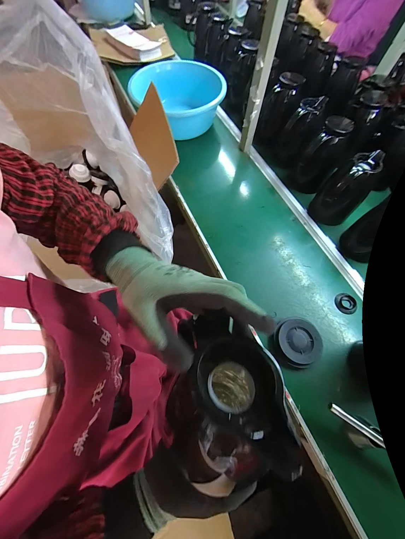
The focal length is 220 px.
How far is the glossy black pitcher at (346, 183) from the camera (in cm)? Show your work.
Edge pixels: (381, 150), (315, 222)
Physical size ≈ 30.2 cm
Size in pixels = √((381 - 315)² + (222 - 150)²) = 98 px
Depth = focal length · physical size / size in pixels = 220 · 30.2 / 98 = 67.8 cm
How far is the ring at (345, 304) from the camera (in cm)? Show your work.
Edge pixels: (334, 304), (357, 304)
Physical size ≈ 6.4 cm
Size in pixels = 357 - 334 = 23 px
Depth = focal length · physical size / size in pixels = 220 · 6.4 / 23 = 61.2 cm
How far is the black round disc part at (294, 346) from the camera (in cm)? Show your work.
Edge pixels: (272, 342), (322, 342)
Physical size ≈ 13.0 cm
Size in pixels = 322 - 272 = 50 px
Depth = focal length · physical size / size in pixels = 220 · 13.0 / 50 = 57.2 cm
